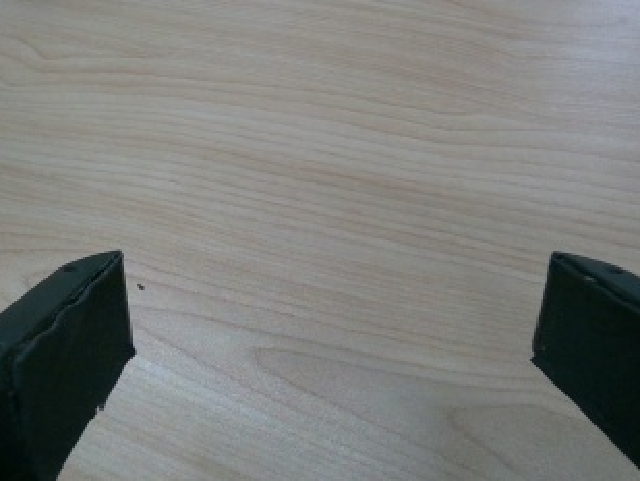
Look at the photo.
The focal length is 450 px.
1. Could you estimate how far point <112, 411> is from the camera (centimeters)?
Depth: 12.5 cm.
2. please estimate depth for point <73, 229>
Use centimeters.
16.4 cm or so.
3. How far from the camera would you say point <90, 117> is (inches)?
7.9 in.
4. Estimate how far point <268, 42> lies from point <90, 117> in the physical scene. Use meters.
They're about 0.096 m apart.
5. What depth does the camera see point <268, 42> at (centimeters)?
23.2 cm from the camera.
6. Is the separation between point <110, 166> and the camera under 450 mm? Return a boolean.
true
